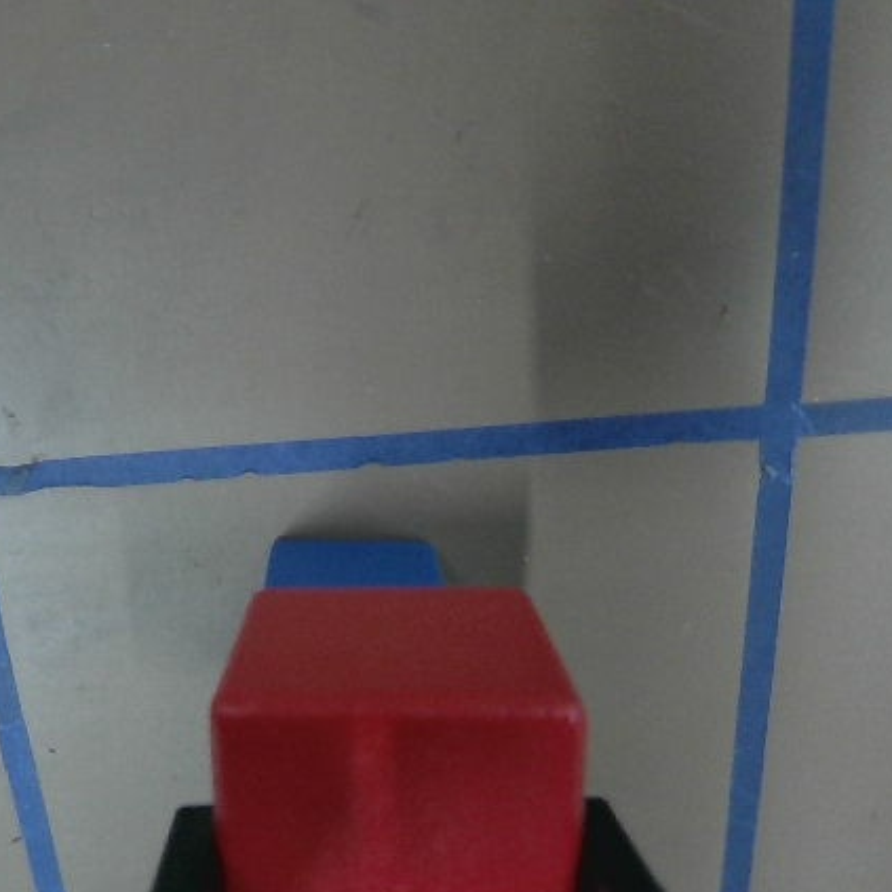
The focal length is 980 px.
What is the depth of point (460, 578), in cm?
29.6
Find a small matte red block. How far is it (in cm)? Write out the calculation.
Pixel: (399, 728)
Edge pixels: (216, 798), (580, 798)
Apparent size = 580 - 216 = 364 px
Physical size ~ 4.9 cm
Depth = focal length * physical size / apparent size = 980 * 4.9 / 364 = 13.2 cm
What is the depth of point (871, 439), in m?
0.277
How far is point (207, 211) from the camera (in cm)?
25.9
